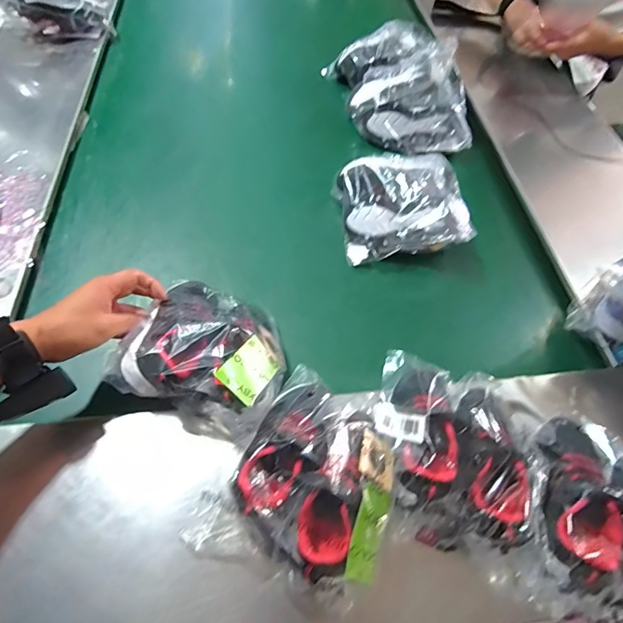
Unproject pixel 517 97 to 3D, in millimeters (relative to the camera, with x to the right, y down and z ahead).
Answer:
(470, -487, 945)

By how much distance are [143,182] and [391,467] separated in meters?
0.644

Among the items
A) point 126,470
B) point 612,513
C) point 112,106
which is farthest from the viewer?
point 112,106

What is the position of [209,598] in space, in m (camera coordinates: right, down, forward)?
(-0.097, 0.274, 0.395)

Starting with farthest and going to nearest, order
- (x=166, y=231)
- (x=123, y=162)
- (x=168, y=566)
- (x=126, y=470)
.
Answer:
(x=123, y=162)
(x=166, y=231)
(x=126, y=470)
(x=168, y=566)

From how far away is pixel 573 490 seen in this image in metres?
0.389

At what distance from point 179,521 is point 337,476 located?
0.185 meters

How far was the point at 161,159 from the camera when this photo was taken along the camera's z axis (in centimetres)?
78.4

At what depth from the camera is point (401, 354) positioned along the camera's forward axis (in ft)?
1.686

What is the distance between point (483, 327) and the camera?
58.9cm

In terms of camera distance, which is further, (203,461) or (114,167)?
(114,167)

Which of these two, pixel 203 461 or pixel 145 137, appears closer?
pixel 203 461

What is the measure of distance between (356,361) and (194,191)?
17.24 inches

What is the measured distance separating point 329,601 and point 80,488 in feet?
0.923

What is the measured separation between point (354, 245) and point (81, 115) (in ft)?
2.003

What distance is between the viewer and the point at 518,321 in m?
0.606

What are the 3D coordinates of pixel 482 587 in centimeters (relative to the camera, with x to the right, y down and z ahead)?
(16.4, 26.5, 39.7)

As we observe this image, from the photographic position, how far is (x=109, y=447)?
1.526 feet

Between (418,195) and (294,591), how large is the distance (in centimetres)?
52.6

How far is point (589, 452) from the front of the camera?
42.8 cm

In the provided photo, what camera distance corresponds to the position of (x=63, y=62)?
951 millimetres

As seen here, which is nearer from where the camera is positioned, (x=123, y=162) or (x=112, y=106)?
(x=123, y=162)

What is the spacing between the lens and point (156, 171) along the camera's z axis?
0.766 m
